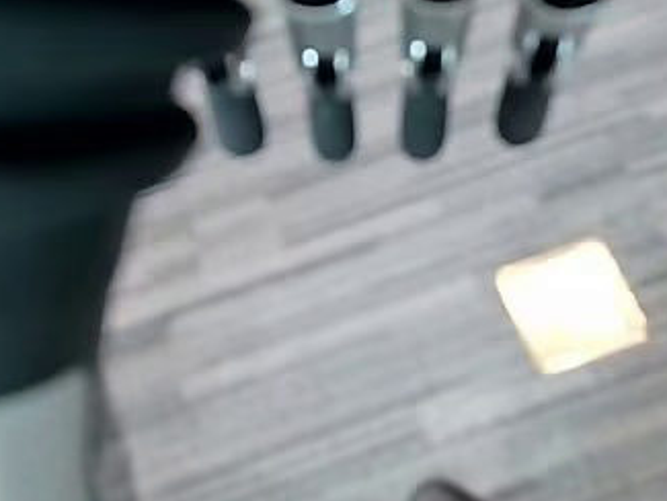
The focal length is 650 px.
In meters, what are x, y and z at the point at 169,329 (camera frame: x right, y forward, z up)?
(-0.171, 0.698, -0.083)

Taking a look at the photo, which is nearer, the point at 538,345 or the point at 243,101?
the point at 243,101

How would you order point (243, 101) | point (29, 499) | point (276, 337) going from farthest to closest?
point (276, 337) > point (243, 101) > point (29, 499)

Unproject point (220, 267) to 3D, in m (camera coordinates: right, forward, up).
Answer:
(-0.121, 0.711, -0.019)

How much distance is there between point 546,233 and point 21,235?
63.8cm

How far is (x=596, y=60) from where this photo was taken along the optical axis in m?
0.711

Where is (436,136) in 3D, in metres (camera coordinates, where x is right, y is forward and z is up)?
(0.028, 0.175, 0.031)

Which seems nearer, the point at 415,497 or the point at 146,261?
the point at 415,497

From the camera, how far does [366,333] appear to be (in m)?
0.656

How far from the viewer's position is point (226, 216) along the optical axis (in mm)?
731

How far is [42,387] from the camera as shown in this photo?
8.5 centimetres

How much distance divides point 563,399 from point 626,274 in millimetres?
142

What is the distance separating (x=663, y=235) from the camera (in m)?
0.634

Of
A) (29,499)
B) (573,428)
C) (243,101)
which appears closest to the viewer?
(29,499)

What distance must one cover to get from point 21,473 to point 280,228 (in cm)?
62.9

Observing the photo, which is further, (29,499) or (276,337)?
(276,337)

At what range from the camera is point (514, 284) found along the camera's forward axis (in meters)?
0.646

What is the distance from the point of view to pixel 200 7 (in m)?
0.067

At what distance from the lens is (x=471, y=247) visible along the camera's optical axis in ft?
2.187

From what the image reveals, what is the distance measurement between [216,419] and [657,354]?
0.434m

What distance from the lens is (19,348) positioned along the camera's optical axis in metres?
0.081

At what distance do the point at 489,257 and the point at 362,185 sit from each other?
161 mm
